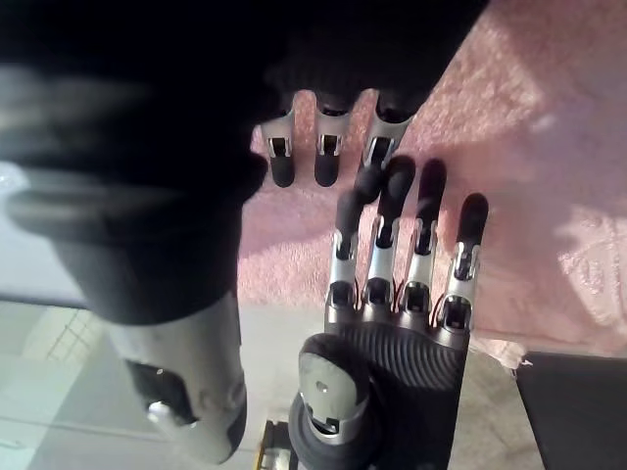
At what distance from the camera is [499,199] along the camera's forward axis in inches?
6.69

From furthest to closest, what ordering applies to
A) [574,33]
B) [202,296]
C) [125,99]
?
[574,33] > [202,296] > [125,99]

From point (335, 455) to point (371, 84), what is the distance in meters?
0.153

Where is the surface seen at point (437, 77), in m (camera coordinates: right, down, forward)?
(0.035, -0.045, 0.078)

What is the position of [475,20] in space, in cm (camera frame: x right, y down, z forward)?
(3.8, -5.1, 6.5)

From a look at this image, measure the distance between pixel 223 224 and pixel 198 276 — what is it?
0.012 meters

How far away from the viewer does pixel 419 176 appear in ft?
0.504

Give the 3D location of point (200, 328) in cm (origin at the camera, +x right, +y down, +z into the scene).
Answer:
(-2.4, 1.9, 6.7)

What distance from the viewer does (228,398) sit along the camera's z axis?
80 millimetres

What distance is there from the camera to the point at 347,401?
115 mm

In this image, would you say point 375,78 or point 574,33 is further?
point 574,33

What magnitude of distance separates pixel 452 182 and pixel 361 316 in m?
0.091

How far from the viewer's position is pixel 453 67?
138 millimetres

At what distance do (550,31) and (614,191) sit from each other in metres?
0.096

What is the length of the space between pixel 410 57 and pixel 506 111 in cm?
11.7

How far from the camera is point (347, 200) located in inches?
5.99

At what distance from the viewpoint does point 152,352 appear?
6.8 cm

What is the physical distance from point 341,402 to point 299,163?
0.392 ft

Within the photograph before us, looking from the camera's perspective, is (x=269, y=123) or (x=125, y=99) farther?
(x=269, y=123)

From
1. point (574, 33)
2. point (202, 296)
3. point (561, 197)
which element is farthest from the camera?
point (561, 197)

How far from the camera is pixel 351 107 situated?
0.124 m

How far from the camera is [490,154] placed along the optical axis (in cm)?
15.9

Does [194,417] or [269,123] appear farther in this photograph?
[269,123]
